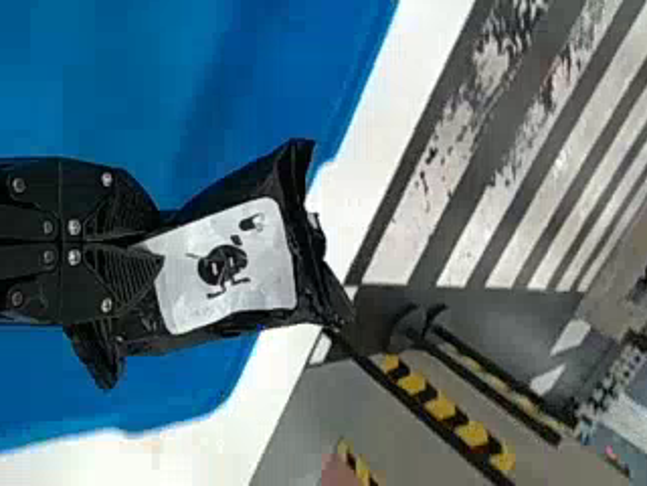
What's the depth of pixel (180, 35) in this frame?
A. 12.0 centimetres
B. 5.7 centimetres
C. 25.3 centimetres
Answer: C
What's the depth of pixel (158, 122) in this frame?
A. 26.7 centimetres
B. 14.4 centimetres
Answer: A
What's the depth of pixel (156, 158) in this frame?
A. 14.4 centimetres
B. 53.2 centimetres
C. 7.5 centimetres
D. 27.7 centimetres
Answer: D
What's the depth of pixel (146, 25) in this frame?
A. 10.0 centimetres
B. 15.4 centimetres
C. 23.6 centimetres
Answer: C
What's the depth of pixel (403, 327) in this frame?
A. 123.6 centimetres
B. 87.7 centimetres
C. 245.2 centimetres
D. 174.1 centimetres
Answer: C
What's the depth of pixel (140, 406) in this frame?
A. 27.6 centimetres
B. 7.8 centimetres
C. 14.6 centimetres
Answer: A
